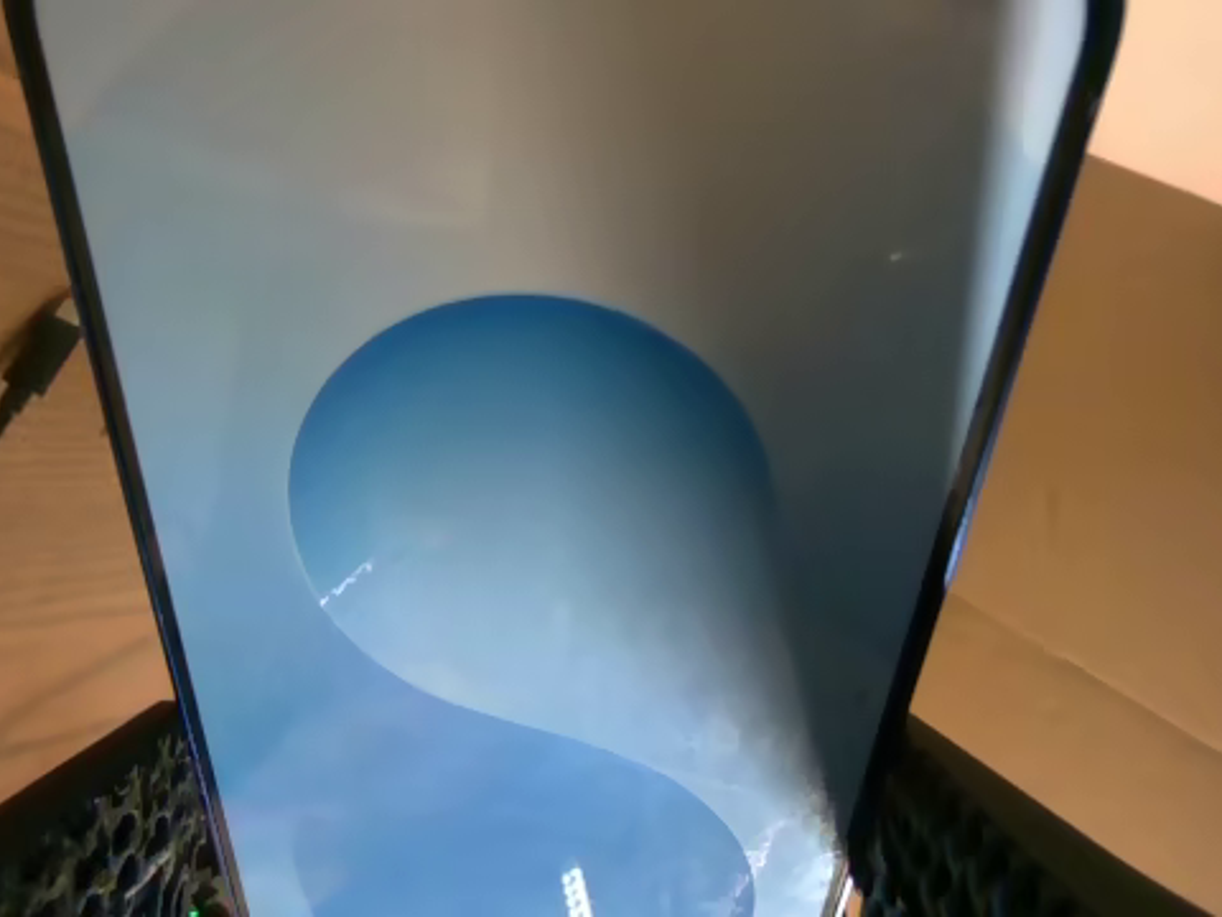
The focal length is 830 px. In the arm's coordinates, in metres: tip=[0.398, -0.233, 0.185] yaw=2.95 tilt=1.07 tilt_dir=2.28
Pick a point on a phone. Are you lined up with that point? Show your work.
Phone: at (561, 271)
Spot straight below the gripper: (531, 752)
Error right in the picture: about 0.023 m
Error up in the picture: about 0.050 m
Picture right, in the arm's axes = (cos(yaw), sin(yaw)) = (cos(2.95), sin(2.95)) = (-0.982, 0.190)
Picture up, in the arm's axes = (-sin(yaw), cos(yaw)) = (-0.190, -0.982)
Move = error right * picture right + error up * picture up = 0.023 * (-0.982, 0.190) + 0.050 * (-0.190, -0.982) = (-0.032, -0.045) m
New position = tip + move = (0.398, -0.233) + (-0.032, -0.045) = (0.366, -0.278) m
Distance to move = sqrt((-0.032)^2 + (-0.045)^2) = 0.055 m
Lined up (within 0.02 m)? 0.055 >= 0.02, so no
